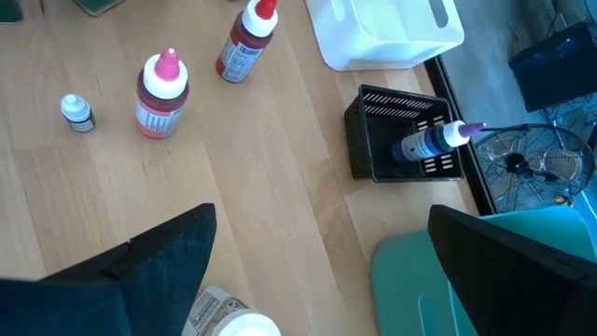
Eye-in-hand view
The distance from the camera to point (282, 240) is 32 centimeters.
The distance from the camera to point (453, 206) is 45 centimeters.
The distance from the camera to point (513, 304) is 7 centimeters.
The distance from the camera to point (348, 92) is 40 centimeters.
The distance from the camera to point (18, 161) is 23 centimeters.
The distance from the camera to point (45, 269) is 22 centimeters.
